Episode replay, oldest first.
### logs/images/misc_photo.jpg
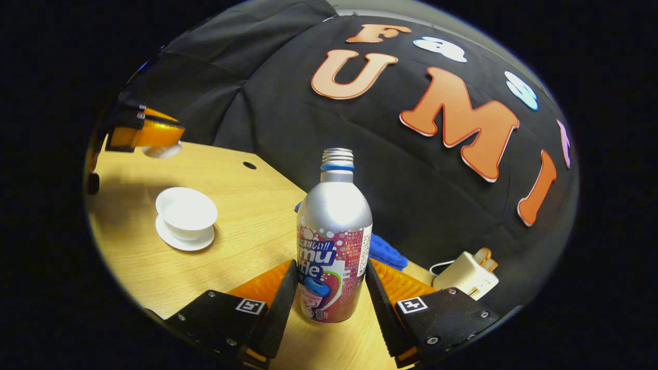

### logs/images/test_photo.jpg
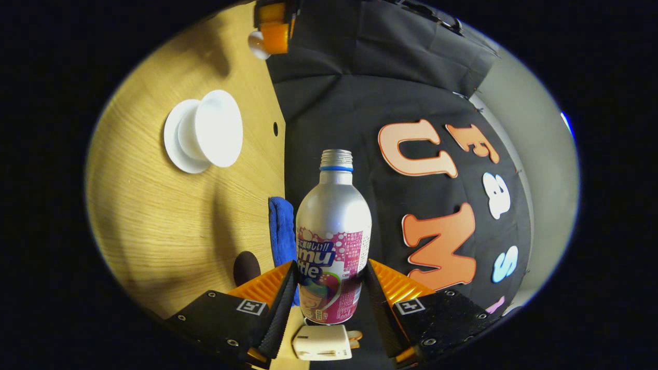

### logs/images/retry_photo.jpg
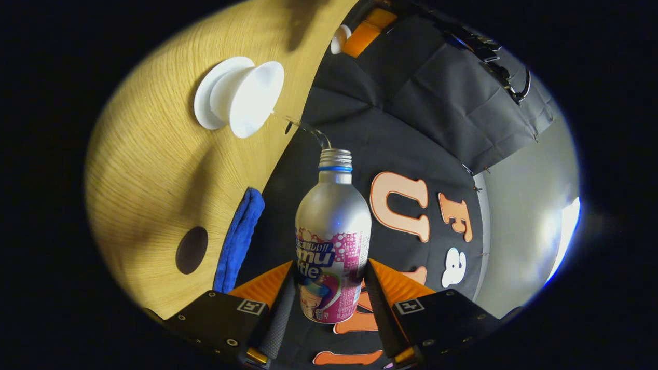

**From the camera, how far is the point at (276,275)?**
103 millimetres

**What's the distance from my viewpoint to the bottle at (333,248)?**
101 millimetres

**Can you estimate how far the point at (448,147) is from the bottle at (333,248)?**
1156 millimetres

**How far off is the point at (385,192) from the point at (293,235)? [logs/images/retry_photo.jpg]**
359 millimetres

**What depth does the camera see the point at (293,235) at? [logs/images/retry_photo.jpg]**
460 millimetres

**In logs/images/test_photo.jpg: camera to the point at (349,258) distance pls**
104 millimetres

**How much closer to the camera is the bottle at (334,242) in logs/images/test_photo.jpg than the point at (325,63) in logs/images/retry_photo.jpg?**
514 millimetres

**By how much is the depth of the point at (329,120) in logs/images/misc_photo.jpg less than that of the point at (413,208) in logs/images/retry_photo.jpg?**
82 millimetres

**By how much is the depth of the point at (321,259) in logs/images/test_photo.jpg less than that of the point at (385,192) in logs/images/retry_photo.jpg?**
480 millimetres

